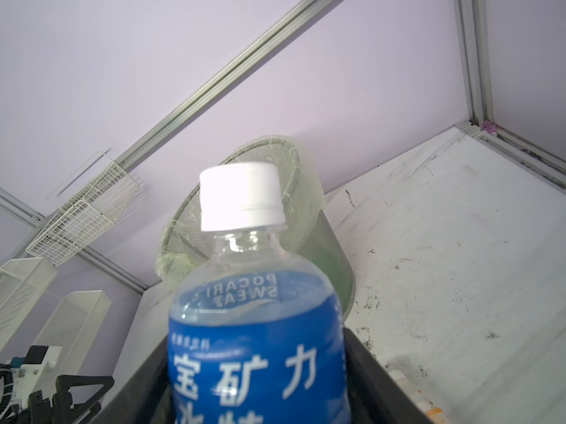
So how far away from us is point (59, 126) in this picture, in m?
0.524 metres.

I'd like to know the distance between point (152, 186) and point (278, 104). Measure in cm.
41.6 centimetres.

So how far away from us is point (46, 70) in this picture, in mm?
455 millimetres.

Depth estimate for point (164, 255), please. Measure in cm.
34.1 centimetres.

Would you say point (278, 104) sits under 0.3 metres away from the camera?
No.

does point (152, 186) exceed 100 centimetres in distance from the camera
No.

